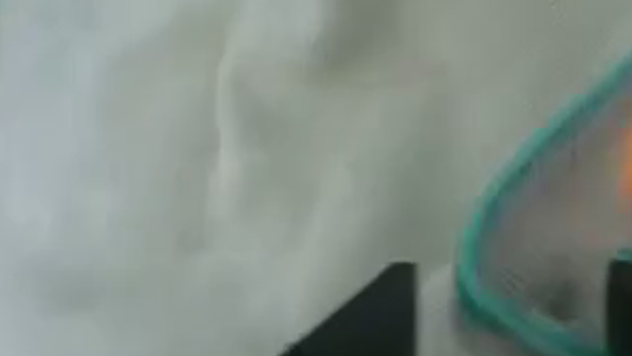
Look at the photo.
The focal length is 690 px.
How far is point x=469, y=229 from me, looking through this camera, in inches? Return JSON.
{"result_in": 8.8}
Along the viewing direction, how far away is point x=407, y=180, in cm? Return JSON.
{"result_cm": 23.2}
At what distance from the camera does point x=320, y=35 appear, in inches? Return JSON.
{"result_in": 10.4}
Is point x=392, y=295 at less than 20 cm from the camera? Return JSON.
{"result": true}
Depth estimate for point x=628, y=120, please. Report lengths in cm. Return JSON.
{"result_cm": 20.9}
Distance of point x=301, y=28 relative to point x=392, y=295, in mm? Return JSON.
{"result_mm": 192}
